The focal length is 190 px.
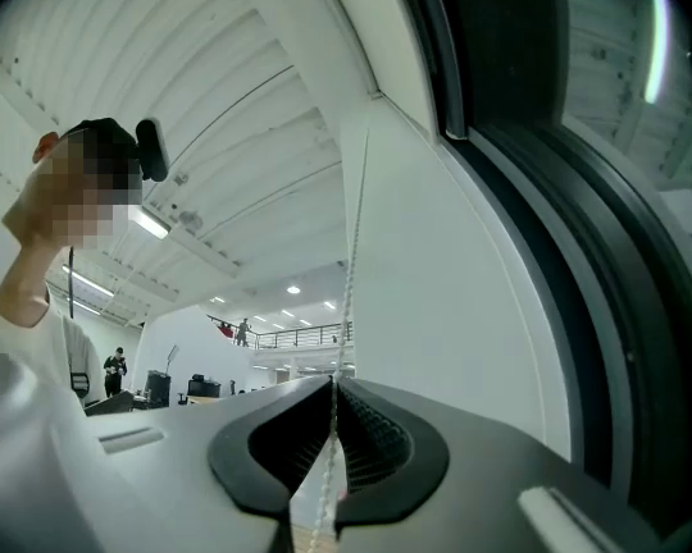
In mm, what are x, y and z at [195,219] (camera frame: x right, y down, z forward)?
(-1126, -446, 1208)

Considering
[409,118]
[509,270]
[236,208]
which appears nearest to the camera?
[509,270]

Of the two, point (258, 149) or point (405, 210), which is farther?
point (258, 149)

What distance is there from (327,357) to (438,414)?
4.889 m

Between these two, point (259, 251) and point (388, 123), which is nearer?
point (388, 123)

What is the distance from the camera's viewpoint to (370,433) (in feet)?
0.230

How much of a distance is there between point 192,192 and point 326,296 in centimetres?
288.0

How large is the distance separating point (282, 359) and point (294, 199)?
4.264 metres

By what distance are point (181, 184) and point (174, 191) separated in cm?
11.5

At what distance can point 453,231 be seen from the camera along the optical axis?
0.795ft

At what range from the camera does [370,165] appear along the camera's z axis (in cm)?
39.5

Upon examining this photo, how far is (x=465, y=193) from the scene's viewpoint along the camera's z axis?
0.258 meters

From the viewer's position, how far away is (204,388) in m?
3.226

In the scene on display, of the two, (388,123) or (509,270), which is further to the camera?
(388,123)

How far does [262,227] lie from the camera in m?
1.786

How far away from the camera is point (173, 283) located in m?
2.539

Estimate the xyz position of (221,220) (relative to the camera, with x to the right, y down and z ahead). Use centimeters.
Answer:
(-121.2, -56.0, 165.9)

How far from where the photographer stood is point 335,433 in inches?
3.57

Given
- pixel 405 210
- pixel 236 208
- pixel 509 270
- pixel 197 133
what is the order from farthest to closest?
1. pixel 236 208
2. pixel 197 133
3. pixel 405 210
4. pixel 509 270

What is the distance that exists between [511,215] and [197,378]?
5.223m

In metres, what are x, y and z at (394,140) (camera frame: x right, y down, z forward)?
(0.117, -0.332, 0.414)

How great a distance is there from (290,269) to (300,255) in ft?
0.604

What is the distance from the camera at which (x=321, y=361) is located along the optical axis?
4550mm
